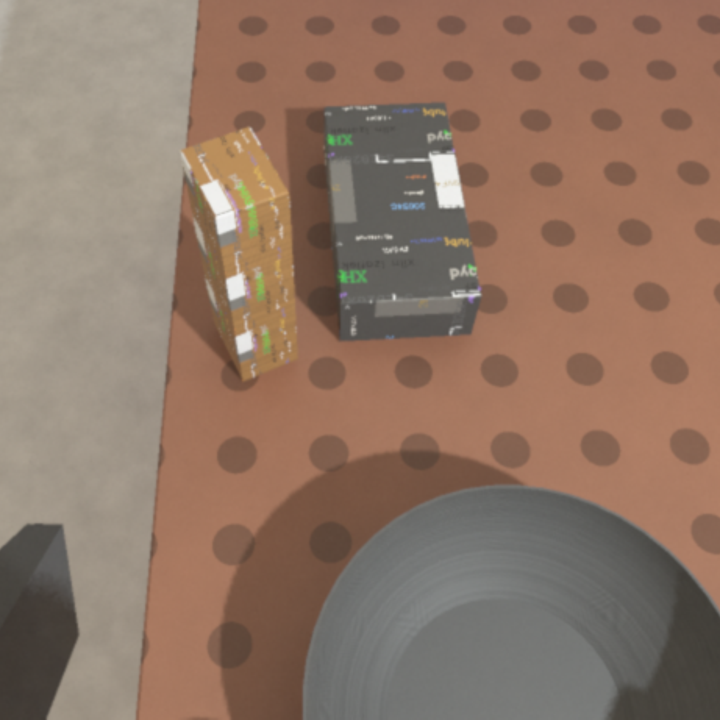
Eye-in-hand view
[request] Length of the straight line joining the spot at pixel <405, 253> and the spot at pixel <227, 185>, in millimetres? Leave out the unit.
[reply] 157
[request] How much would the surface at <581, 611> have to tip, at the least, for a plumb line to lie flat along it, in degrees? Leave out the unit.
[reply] 53
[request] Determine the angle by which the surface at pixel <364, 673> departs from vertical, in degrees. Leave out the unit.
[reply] 49
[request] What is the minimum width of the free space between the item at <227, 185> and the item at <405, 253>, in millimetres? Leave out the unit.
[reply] 30
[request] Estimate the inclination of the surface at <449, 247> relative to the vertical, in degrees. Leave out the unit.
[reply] 90
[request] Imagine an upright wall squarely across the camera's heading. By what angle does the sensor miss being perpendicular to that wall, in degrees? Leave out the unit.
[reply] 30
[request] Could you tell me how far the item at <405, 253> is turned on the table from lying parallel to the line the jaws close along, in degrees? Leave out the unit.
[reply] 84
